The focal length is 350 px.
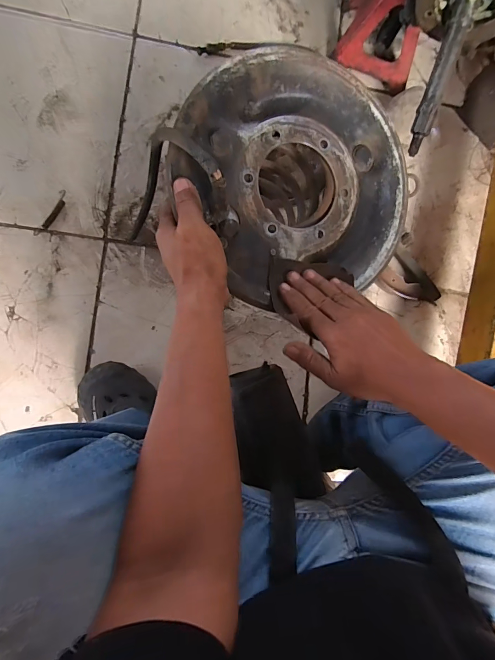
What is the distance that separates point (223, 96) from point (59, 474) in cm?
35.9

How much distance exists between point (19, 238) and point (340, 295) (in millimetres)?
569

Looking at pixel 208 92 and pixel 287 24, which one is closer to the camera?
pixel 208 92

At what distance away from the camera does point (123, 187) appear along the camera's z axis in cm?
65.1

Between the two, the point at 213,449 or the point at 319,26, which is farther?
the point at 319,26

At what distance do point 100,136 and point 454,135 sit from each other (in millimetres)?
723

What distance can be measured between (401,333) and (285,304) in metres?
0.116

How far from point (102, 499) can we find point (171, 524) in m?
0.050

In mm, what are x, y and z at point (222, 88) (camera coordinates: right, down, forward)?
(-25, -237, 347)

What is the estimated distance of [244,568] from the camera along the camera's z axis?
30.8 centimetres

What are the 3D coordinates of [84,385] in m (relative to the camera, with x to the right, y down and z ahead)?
(-0.267, 0.091, 0.577)

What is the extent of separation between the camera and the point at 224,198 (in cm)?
33.8

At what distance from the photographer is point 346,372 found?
33.2 centimetres

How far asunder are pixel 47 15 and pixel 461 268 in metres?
0.938

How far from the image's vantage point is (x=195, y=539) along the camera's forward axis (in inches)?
9.14

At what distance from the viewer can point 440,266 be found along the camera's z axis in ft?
2.444

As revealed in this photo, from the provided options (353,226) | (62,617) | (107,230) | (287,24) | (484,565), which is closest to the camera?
(62,617)

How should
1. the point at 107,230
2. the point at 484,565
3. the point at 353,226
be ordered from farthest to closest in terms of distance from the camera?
the point at 107,230 > the point at 353,226 > the point at 484,565

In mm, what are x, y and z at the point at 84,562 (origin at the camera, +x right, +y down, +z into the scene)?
(-99, 142, 216)

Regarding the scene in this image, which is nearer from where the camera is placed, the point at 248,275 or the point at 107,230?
the point at 248,275

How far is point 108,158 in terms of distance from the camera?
64.8 cm

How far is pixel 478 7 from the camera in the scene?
446 millimetres

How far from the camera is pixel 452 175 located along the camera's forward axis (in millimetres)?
756
